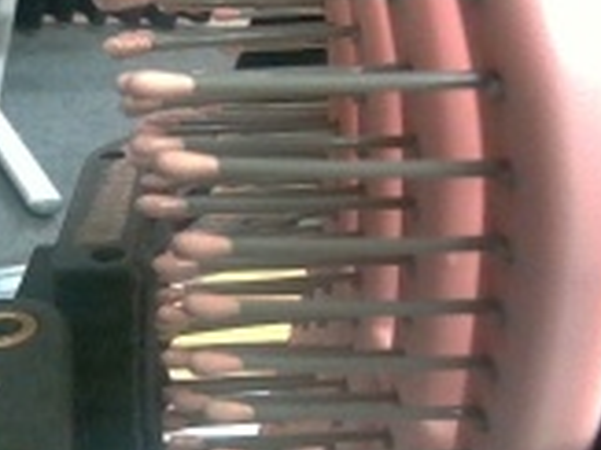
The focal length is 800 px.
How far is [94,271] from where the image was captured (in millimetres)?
80

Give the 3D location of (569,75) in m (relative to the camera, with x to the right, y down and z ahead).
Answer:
(0.018, -0.010, 0.057)

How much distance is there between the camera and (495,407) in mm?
68

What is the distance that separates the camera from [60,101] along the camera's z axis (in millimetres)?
1880

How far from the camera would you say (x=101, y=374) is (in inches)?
3.22

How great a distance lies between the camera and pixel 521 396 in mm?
67

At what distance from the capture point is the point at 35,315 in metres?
0.074

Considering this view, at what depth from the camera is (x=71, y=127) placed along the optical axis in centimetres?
180.5

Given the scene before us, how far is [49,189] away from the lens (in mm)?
1533

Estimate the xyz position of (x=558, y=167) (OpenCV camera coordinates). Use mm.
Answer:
(18, -4, 59)

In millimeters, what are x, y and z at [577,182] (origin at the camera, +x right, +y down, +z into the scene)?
(19, -3, 59)

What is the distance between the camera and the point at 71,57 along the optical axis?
82.24 inches
